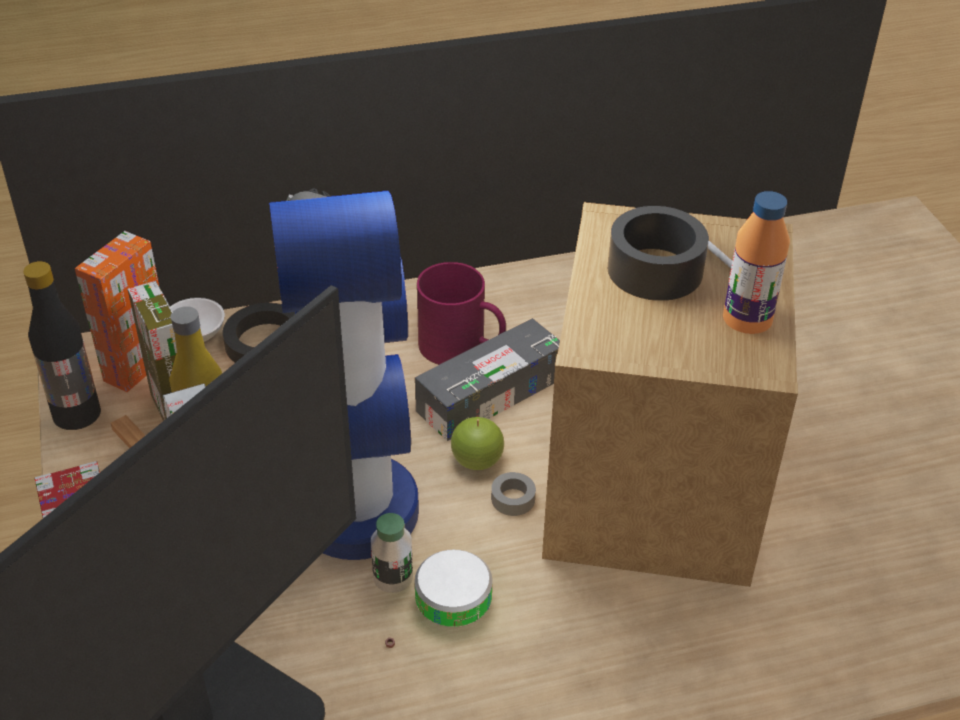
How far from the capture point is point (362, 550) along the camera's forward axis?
1.440 metres

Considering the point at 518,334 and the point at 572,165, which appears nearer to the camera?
the point at 518,334

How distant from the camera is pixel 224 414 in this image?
107.8 cm

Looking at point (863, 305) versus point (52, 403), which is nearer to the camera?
point (52, 403)

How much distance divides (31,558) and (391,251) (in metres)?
0.460

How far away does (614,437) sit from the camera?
1.313m

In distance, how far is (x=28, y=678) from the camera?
3.262 feet

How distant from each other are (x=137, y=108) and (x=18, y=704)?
3.293 feet

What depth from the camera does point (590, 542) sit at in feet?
4.682

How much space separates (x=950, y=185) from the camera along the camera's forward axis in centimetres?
361.1

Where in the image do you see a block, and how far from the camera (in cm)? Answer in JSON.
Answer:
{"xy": [127, 431], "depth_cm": 158.6}

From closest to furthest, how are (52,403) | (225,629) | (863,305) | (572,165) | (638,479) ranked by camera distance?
1. (225,629)
2. (638,479)
3. (52,403)
4. (863,305)
5. (572,165)

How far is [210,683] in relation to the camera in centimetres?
132.0

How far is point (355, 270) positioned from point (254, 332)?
54.1cm

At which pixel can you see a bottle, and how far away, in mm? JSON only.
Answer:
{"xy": [391, 554], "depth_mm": 1379}

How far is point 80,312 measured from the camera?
1.976 meters

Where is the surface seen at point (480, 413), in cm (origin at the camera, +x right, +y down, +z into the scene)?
(0.1, 6.7, 160.7)

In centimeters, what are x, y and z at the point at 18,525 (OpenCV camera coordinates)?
(-95.3, 34.2, 264.6)

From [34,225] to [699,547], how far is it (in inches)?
42.18
